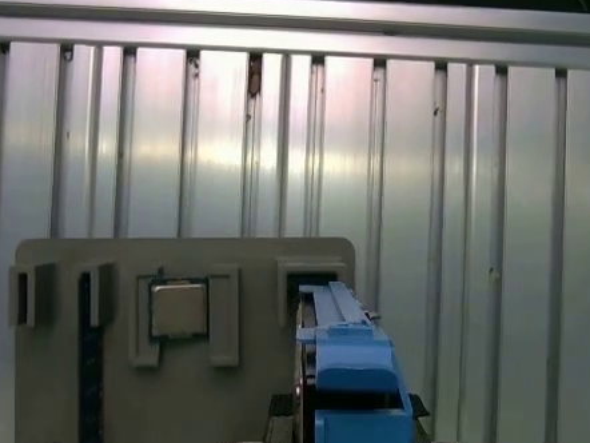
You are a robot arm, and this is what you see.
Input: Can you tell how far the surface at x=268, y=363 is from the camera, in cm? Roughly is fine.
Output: 32 cm
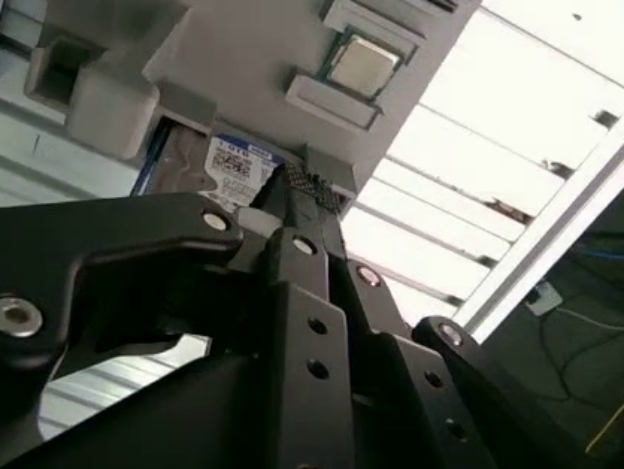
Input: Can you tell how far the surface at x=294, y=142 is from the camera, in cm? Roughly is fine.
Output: 37 cm
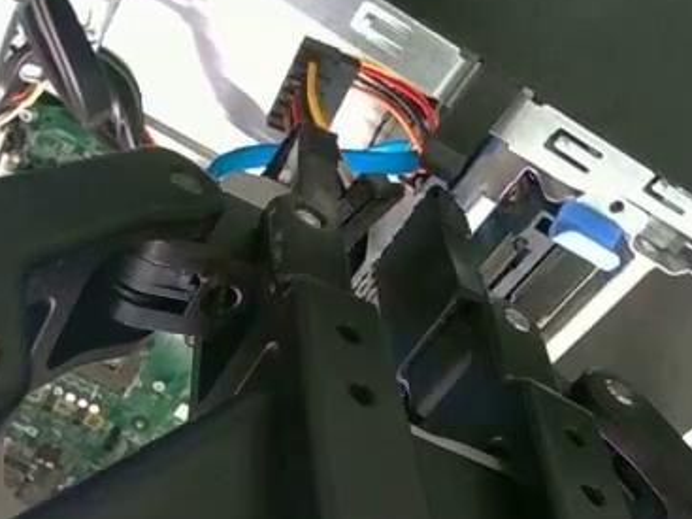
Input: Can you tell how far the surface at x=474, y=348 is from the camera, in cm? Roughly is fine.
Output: 12 cm
